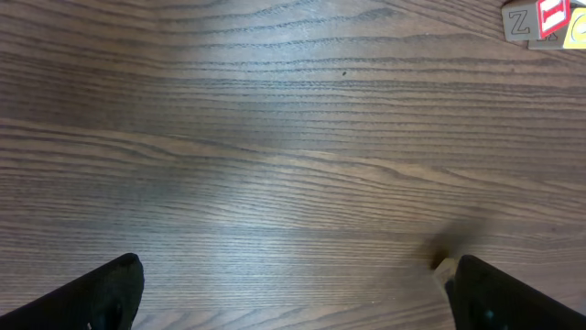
What move in the plane normal to the approach direction makes the tool tip face the block located at (534,17) head-on?
In its own frame, the gripper should go toward the block located at (534,17) by 18.7 centimetres right and 7.5 centimetres up.
if the hand moves 40 centimetres straight ahead, does it still fall short of the block located at (534,17)
True or false?
false
